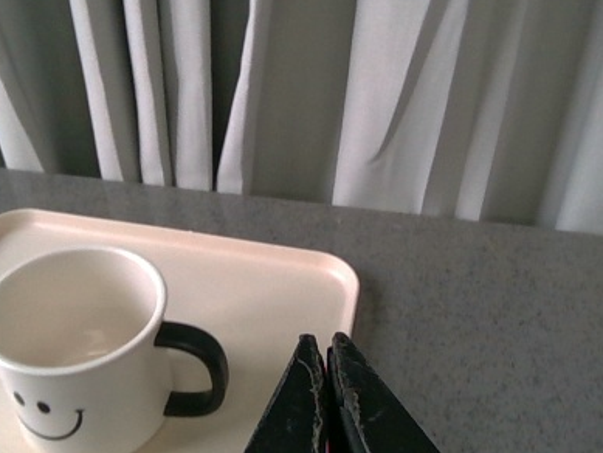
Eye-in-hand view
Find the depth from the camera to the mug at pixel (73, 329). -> 14.1 inches
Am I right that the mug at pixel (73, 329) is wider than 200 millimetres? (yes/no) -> no
